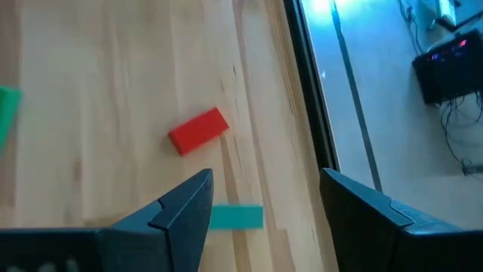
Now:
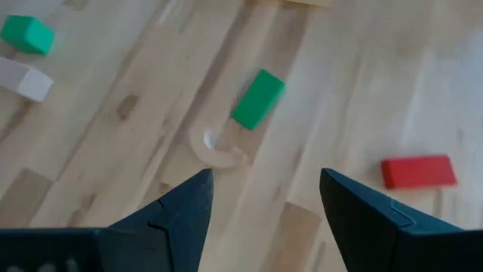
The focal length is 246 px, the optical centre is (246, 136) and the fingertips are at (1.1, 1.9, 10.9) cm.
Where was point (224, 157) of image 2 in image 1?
out of view
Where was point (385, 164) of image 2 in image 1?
[171, 135]
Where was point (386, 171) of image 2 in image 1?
[175, 141]
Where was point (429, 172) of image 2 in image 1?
[208, 127]
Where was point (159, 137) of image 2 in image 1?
out of view
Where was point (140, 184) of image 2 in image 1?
out of view
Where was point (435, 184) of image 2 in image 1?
[217, 135]
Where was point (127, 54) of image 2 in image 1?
out of view
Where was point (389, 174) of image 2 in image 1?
[177, 142]
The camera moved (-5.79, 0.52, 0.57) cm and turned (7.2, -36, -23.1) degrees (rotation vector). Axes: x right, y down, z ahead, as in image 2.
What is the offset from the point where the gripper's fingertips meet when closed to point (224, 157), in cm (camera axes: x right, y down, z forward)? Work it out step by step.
Match in image 1: out of view, so can't triangulate
Estimated depth ≈ 25.5 cm
Right of the camera = (x − centre x) × depth ÷ focal length = (224 − 246) × 25.5 ÷ 246 = -2.3 cm
Down from the camera = (y − centre y) × depth ÷ focal length = (157 − 136) × 25.5 ÷ 246 = 2.2 cm
Offset = (right, down, depth) − fingertips = (-2.3, 2.2, 25.5) − (1.1, 1.9, 10.9) = (-3.4, 0.3, 14.6) cm
If I closed now, would that point be between the fingertips? no
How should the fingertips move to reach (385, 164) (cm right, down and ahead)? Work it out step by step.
Match in image 1: (171, 135)
Lens distortion: small
With the camera's turn undone = (171, 135) rotated by (-7.2, 36, 23.1) degrees = (327, 169)
Disparity in x = 327 − 385 = -58 px
Pixels from centre = 327 − 246 = 81 px
Depth = (focal length × move right − pixels from centre × move ahead) ÷ disparity = (246 × (-5.79) − 81 × 0.57) ÷ (-58) = (-1424.34 − 46.17) ÷ (-58) = -1470.51 ÷ (-58) = 25.4 cm
Right of the camera = (x − centre x) × depth ÷ focal length = (385 − 246) × 25.4 ÷ 246 = 14.4 cm
Down from the camera = (y − centre y) × depth ÷ focal length = (164 − 136) × 25.4 ÷ 246 = 2.9 cm
Offset = (right, down, depth) − fingertips = (14.4, 2.9, 25.4) − (1.1, 1.9, 10.9) = (13.3, 1.0, 14.5) cm
If I closed now, would that point be between the fingertips? no
